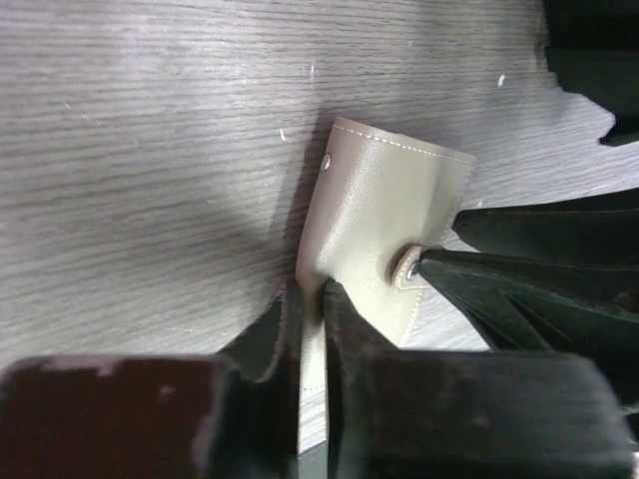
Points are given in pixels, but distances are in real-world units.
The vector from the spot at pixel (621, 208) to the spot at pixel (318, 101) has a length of 11.5 cm.
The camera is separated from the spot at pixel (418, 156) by 14.5 cm.
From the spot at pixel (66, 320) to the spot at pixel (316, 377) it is 9.0 cm.
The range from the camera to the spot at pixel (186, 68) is 10.7 cm.
